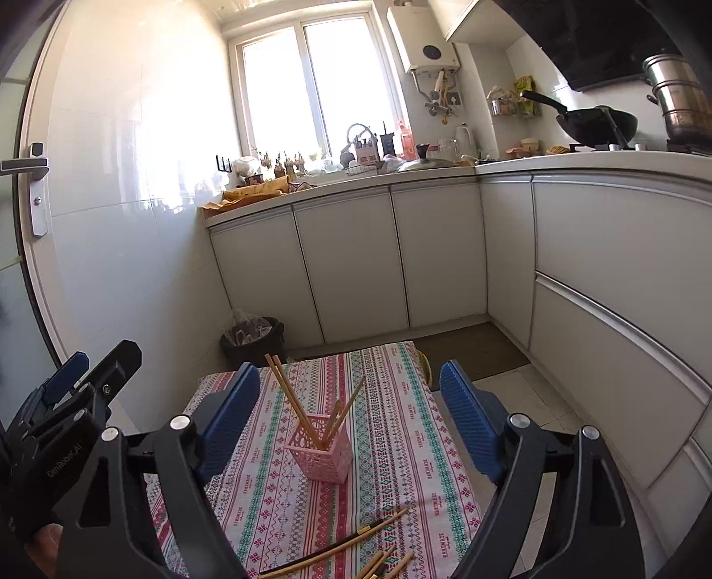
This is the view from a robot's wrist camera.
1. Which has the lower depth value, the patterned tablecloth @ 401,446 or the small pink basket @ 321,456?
the small pink basket
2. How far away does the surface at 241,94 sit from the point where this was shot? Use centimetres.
The depth is 138.4 cm.
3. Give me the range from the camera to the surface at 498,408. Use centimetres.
8.1 cm.
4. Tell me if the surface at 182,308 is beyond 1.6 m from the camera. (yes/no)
no
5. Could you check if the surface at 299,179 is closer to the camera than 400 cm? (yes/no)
yes
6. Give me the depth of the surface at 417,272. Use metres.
About 1.151 m from the camera.
